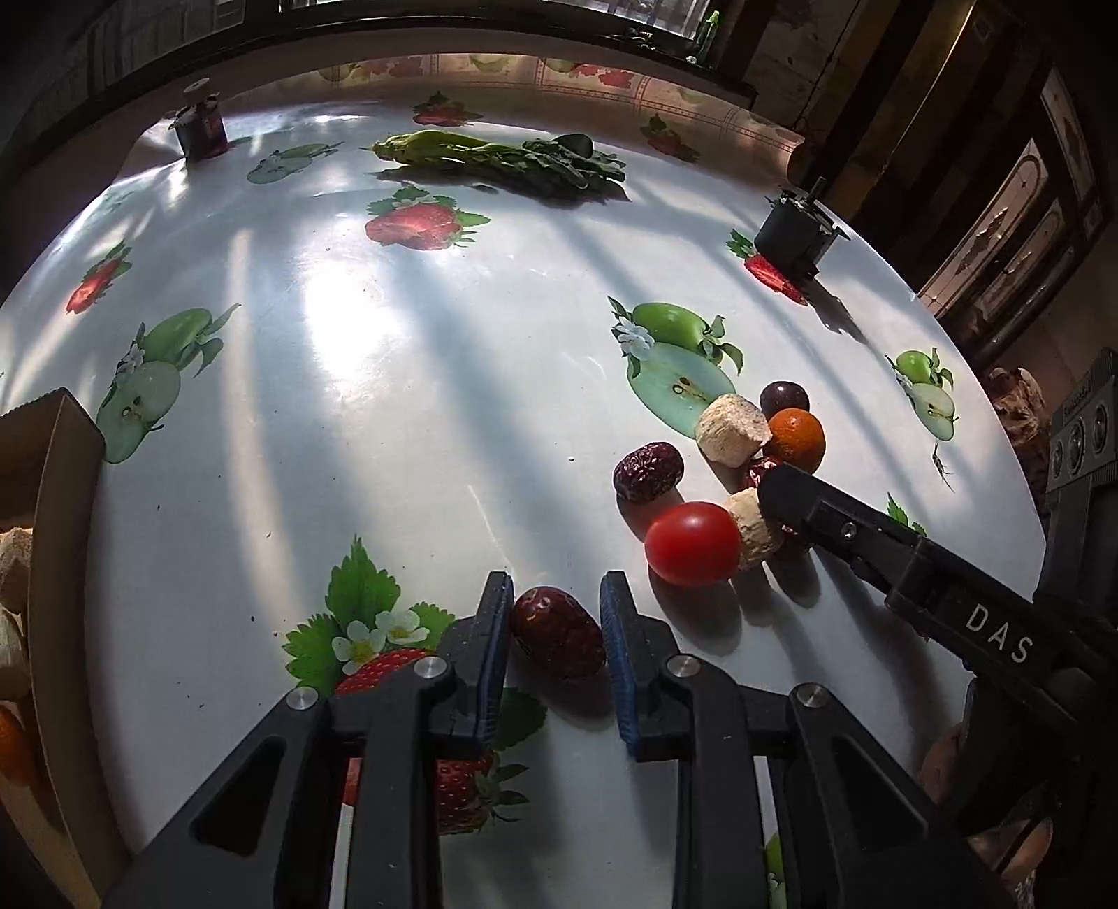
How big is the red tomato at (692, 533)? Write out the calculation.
True size ~ 2.7 cm
Edges: (692, 502), (692, 586)
Apparent size = 586 - 502 = 84 px
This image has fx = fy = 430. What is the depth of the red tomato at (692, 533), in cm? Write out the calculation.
Distance from the camera = focal length * true size / apparent size = 430 * 2.7 / 84 = 13.8 cm
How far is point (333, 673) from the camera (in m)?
0.107
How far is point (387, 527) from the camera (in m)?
0.132
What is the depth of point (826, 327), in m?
0.268
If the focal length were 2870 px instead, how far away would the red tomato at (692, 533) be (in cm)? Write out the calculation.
Distance from the camera = focal length * true size / apparent size = 2870 * 2.7 / 84 = 92.3 cm
